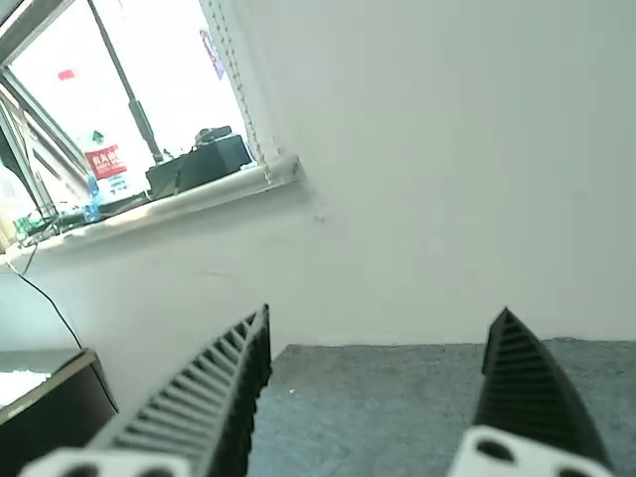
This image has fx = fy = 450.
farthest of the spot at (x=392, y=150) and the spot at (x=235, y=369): the spot at (x=392, y=150)
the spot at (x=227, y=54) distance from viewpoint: 560 mm
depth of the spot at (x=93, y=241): 882 mm
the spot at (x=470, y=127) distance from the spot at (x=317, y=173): 192 mm
